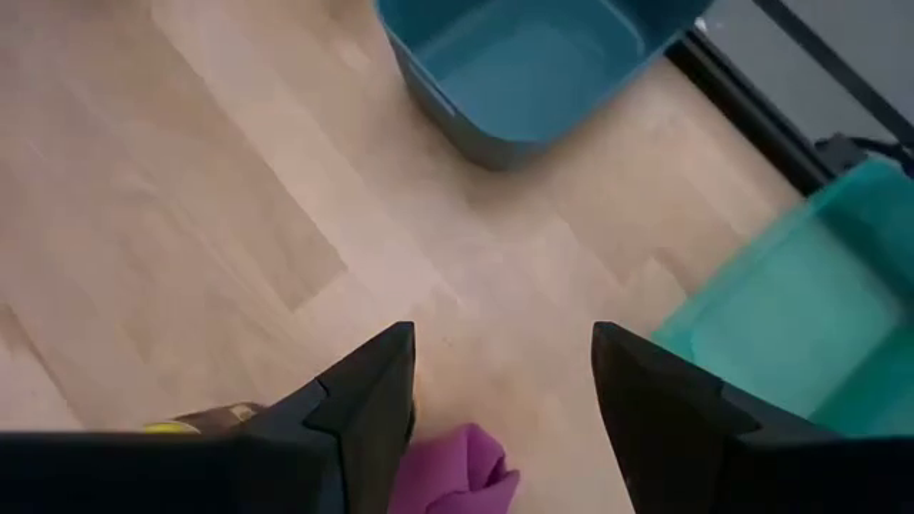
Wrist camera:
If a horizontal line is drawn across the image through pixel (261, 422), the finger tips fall above it.
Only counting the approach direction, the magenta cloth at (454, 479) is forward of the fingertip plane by 95 mm.
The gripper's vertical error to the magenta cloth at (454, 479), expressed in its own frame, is 142 mm down.
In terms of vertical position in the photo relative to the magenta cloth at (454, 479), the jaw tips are further up.
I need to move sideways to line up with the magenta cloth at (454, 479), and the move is 14 mm to the left.
